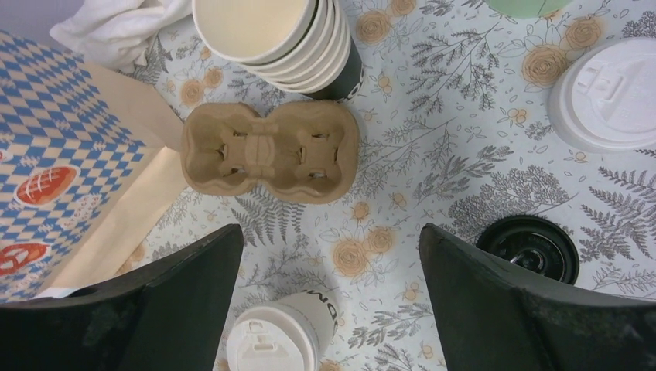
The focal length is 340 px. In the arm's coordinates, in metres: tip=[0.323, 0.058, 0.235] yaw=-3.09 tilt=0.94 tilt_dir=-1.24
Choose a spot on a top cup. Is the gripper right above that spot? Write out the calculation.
Top cup: at (251, 30)
Going straight down, the gripper lands at: (405, 209)
Offset right in the image ≈ -0.067 m
Offset up in the image ≈ 0.121 m
Image right, in the arm's axes = (cos(yaw), sin(yaw)) = (cos(-3.09), sin(-3.09)) = (-0.999, -0.052)
Image up, in the arm's axes = (-sin(yaw), cos(yaw)) = (0.052, -0.999)
Move = offset right * image right + offset up * image up = -0.067 * (-0.999, -0.052) + 0.121 * (0.052, -0.999) = (0.073, -0.117) m
Target = tip + move = (0.323, 0.058) + (0.073, -0.117) = (0.396, -0.059) m
Length of the move = sqrt(0.073^2 + (-0.117)^2) = 0.138 m
Lined up (within 0.02 m)? 0.138 >= 0.02, so no
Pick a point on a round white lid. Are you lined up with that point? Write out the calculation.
Round white lid: at (613, 84)
Going straight down, the gripper lands at: (405, 209)
Offset right in the image ≈ 0.171 m
Offset up in the image ≈ 0.102 m
Image right, in the arm's axes = (cos(yaw), sin(yaw)) = (cos(-3.09), sin(-3.09)) = (-0.999, -0.052)
Image up, in the arm's axes = (-sin(yaw), cos(yaw)) = (0.052, -0.999)
Move = offset right * image right + offset up * image up = 0.171 * (-0.999, -0.052) + 0.102 * (0.052, -0.999) = (-0.166, -0.111) m
Target = tip + move = (0.323, 0.058) + (-0.166, -0.111) = (0.157, -0.053) m
Length of the move = sqrt((-0.166)^2 + (-0.111)^2) = 0.200 m
Lined up (within 0.02 m)? 0.200 >= 0.02, so no
